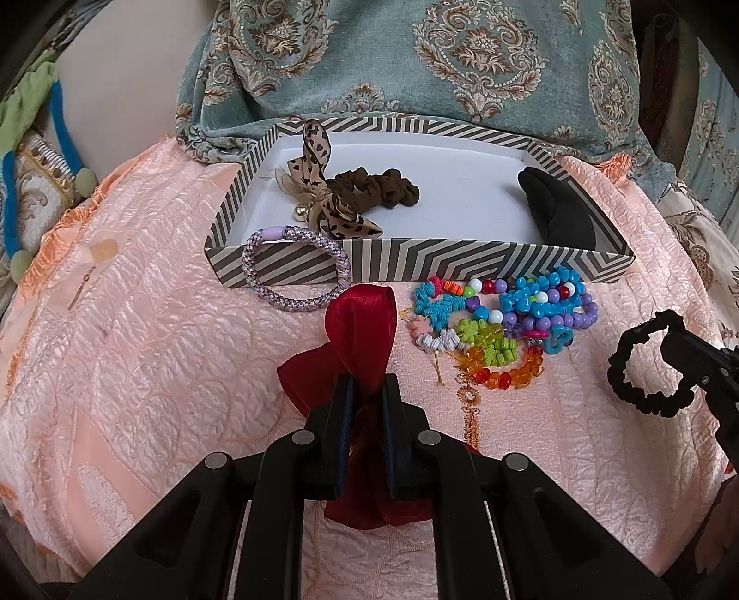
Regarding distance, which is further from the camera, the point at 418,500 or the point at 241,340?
the point at 241,340

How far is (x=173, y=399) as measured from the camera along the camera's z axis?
12.1cm

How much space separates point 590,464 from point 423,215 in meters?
0.213

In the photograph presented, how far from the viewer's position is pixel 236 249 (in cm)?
14.4

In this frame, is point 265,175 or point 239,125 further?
point 239,125

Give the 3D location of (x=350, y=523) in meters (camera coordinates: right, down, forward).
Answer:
(-0.008, 0.085, 0.090)

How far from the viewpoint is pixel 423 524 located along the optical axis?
0.093m

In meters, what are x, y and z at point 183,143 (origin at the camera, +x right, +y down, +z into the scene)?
(-0.274, -0.244, 0.297)

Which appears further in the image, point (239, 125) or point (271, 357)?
point (239, 125)

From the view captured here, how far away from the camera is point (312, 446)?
0.241ft

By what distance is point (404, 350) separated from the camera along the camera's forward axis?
0.149 m

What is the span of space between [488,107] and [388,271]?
35.3cm

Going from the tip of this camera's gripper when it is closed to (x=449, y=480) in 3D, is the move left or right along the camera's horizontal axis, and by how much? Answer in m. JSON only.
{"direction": "right", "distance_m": 0.020}

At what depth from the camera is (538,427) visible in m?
0.119

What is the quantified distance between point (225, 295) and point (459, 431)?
0.158m

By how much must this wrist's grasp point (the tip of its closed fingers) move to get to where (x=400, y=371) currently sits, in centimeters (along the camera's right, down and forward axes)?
(1.6, -0.3, 1.1)

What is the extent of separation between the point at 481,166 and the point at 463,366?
25.6 cm

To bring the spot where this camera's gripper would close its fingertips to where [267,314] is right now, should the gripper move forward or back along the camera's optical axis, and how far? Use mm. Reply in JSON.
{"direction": "forward", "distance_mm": 30}

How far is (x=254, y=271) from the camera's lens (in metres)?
0.147

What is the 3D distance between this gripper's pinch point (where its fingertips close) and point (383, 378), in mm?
19

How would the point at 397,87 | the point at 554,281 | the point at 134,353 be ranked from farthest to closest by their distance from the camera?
the point at 397,87
the point at 554,281
the point at 134,353

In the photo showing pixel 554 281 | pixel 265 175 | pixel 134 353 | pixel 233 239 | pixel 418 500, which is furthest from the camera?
pixel 265 175

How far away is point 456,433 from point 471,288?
3.63 inches

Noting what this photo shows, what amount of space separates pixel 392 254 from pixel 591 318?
5.84 inches

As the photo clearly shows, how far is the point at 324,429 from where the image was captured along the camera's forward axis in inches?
3.34

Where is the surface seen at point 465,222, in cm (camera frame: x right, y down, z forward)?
(7.9, -7.3, 21.9)

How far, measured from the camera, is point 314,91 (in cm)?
31.4
